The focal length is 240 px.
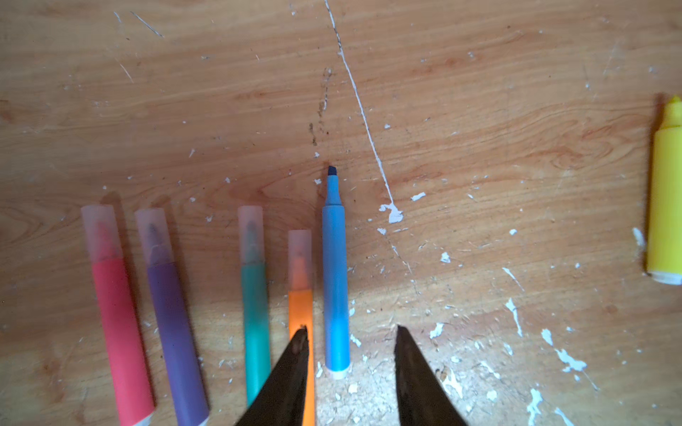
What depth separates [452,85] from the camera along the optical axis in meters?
0.18

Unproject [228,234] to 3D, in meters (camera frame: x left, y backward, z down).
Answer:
(0.082, -0.166, 0.019)

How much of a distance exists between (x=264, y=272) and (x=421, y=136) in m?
0.14

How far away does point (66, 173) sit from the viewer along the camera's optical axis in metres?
0.17

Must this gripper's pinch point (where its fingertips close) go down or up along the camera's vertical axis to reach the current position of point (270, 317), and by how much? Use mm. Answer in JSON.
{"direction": "down", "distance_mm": 20}

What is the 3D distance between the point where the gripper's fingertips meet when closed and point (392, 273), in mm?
76

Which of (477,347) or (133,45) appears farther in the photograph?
(133,45)

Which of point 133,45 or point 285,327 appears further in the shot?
point 133,45

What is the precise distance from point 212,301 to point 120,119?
0.14 metres

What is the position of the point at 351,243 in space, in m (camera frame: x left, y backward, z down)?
(-0.004, -0.165, 0.025)

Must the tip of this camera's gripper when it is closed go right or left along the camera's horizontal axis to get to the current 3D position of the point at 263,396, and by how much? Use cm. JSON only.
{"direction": "left", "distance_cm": 2.1}

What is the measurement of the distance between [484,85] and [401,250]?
0.429 feet

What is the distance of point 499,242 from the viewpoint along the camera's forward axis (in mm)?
165

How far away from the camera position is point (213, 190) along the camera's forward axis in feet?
0.56

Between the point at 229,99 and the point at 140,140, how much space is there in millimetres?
70

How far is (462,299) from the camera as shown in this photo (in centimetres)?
16.0

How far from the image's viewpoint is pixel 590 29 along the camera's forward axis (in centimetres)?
18.4

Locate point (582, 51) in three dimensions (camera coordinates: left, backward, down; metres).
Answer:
(-0.179, -0.182, -0.109)

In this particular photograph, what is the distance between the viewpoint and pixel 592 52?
0.597 feet

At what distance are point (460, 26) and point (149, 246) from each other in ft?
0.87

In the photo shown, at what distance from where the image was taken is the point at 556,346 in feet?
0.51

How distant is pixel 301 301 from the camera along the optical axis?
5.87 inches

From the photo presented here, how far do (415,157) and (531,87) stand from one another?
10.2cm

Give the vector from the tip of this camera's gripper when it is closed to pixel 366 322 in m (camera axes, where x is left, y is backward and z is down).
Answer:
(-0.014, -0.065, 0.022)

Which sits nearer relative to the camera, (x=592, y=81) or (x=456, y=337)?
(x=456, y=337)
